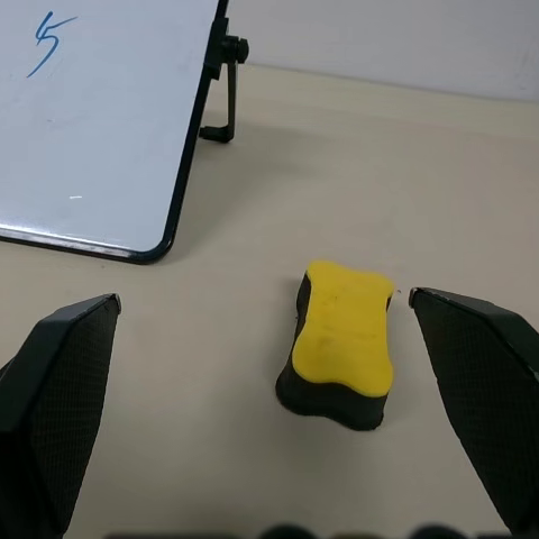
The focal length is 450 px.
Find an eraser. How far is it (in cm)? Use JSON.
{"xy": [340, 343], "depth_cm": 17.6}
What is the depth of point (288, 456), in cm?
16.4
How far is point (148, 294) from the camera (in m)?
0.22
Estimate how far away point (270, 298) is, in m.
0.23
